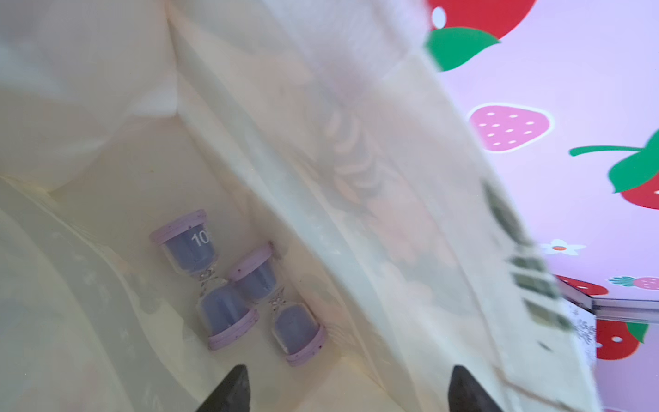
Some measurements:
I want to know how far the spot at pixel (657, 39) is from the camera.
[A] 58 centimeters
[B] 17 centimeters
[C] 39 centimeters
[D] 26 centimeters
[B]
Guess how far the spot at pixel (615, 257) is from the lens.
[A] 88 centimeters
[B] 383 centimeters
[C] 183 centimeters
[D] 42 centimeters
[D]
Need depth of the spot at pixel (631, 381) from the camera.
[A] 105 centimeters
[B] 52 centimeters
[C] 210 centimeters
[B]
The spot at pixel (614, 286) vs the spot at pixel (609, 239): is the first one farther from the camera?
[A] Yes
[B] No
[A]
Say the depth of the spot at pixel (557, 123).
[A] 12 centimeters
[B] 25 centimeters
[B]
